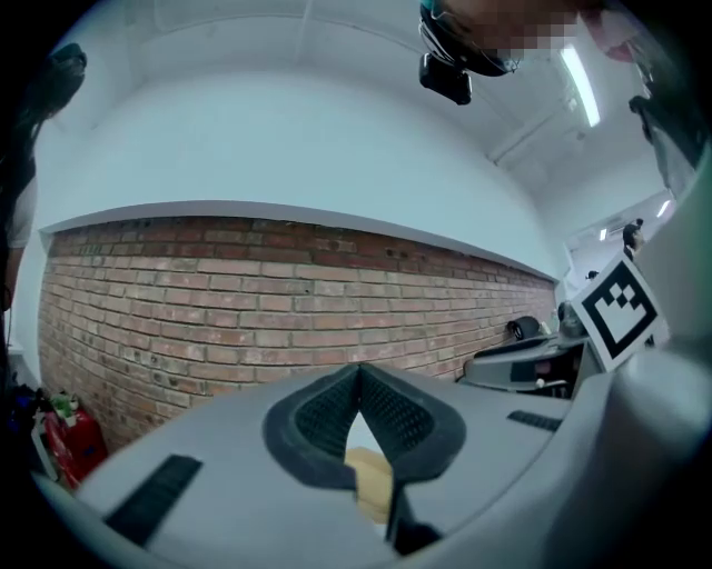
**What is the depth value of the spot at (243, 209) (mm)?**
452 millimetres or so.

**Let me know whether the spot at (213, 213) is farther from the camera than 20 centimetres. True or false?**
true

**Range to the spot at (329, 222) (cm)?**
Around 56.7 centimetres.

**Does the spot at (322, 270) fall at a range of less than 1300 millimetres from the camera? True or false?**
true

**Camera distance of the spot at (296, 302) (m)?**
About 0.537 metres from the camera.

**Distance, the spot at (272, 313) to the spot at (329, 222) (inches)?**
Approximately 14.4 inches.

